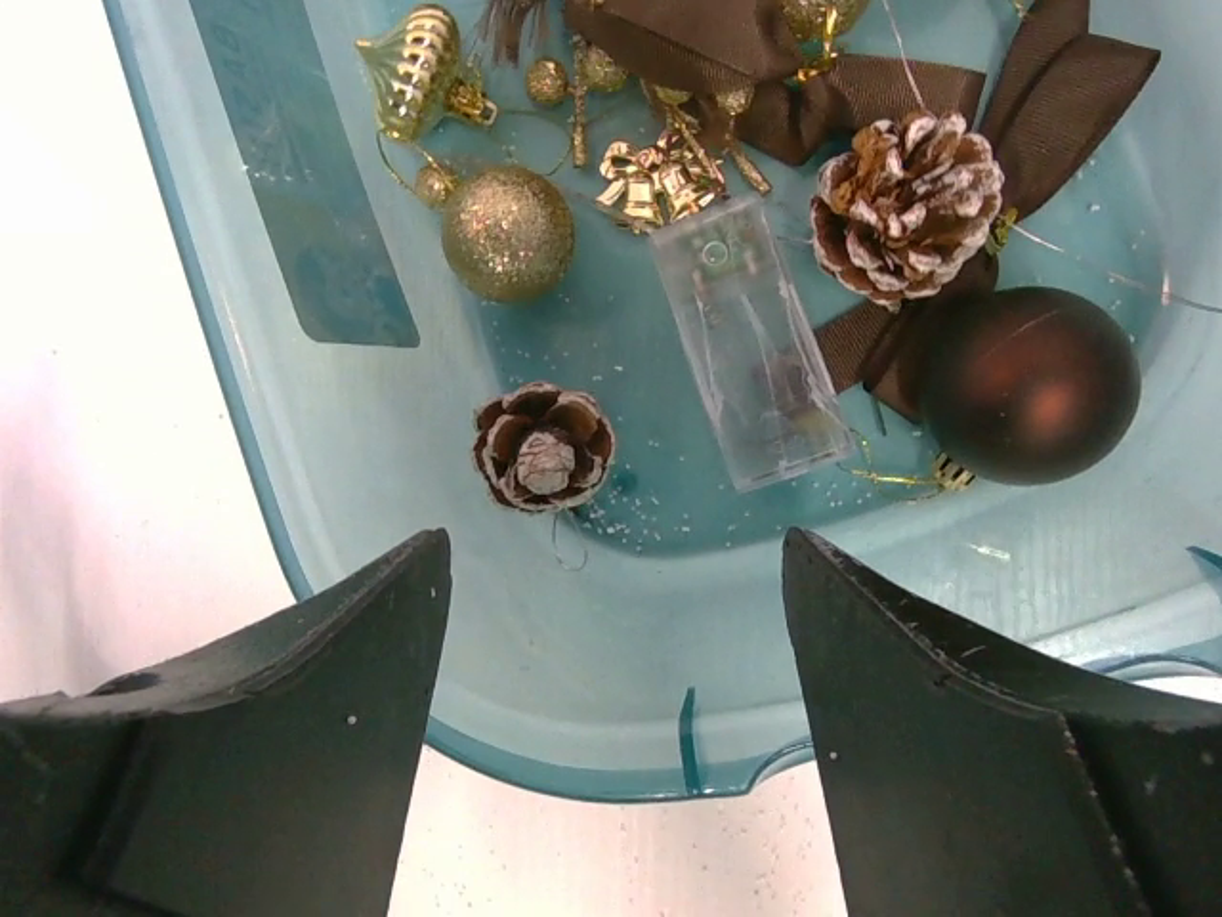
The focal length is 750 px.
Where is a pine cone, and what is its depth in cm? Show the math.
Location: (905, 205)
Opposite edges: (852, 151), (963, 262)
Size in pixels = √((963 - 852)² + (262 - 151)²) = 157 px
Real size ≈ 4.0 cm
Distance from the camera = focal length × real size / size in pixels = 750 × 4.0 / 157 = 19.1 cm
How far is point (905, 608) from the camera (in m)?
0.099
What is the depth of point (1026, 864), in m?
0.064
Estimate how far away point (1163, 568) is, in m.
0.197
